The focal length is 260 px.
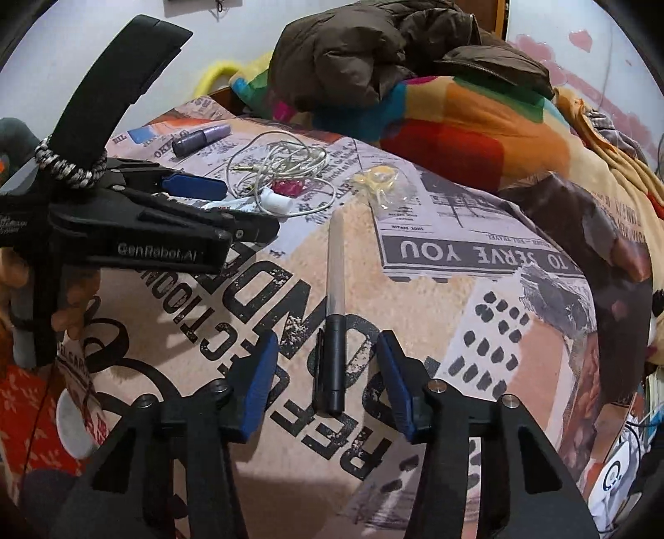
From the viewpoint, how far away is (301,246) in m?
0.165

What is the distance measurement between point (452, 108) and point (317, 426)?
1.186 feet

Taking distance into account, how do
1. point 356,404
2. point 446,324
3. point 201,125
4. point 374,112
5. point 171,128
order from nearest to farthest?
point 356,404
point 446,324
point 374,112
point 201,125
point 171,128

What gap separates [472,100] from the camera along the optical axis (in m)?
0.233

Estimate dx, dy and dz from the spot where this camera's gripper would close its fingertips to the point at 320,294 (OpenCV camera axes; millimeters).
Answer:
(-3, -25, 14)

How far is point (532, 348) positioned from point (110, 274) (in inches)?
12.32

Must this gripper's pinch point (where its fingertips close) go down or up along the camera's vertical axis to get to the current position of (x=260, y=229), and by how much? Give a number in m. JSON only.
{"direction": "up", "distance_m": 0.064}

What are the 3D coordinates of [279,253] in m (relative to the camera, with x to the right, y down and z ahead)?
(-0.029, -0.014, 0.162)

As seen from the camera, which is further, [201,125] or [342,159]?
[201,125]

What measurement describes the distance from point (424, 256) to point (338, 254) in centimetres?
5.7

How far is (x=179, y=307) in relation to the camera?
0.459 ft

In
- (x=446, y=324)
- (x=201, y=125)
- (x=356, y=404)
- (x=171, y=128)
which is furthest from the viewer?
(x=171, y=128)

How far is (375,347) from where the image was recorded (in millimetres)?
124

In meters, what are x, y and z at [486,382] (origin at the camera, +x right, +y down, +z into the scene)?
(0.086, 0.057, 0.107)

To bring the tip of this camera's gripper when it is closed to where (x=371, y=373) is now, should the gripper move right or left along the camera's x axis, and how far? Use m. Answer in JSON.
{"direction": "right", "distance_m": 0.022}

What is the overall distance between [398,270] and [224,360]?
113 millimetres

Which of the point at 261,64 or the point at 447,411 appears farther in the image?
the point at 261,64

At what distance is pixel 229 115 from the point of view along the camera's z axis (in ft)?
1.703

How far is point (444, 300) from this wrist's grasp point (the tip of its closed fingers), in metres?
0.073

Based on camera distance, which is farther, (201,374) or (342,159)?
(342,159)

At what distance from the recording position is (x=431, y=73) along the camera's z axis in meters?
0.280

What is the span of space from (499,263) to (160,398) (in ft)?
0.758

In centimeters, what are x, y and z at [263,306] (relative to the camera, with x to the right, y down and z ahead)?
(-3.4, 1.8, 14.0)

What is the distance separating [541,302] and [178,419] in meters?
0.213

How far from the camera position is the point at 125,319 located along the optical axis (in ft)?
0.439

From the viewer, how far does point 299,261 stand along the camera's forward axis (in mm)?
158

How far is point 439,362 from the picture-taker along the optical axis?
0.116 meters
